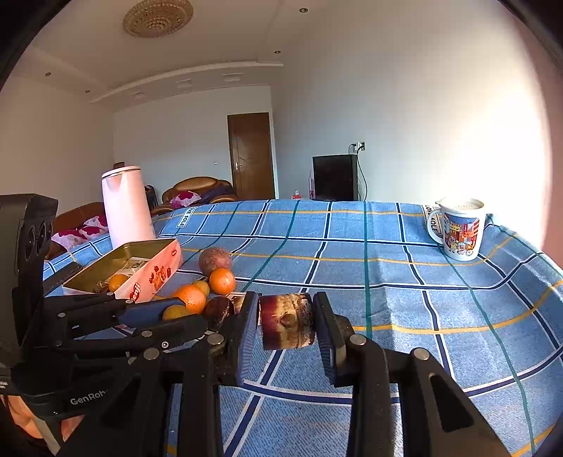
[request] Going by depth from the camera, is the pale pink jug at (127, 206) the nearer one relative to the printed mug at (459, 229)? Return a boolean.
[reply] False
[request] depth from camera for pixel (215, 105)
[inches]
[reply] ~142.8 inches.
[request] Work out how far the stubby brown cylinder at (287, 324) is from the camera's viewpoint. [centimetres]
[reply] ~10.7 centimetres.
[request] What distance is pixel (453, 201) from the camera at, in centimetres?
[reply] ~30.4 centimetres.
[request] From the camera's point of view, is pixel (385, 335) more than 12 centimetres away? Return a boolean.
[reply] True
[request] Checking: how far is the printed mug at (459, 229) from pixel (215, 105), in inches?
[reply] ~184.1 inches.
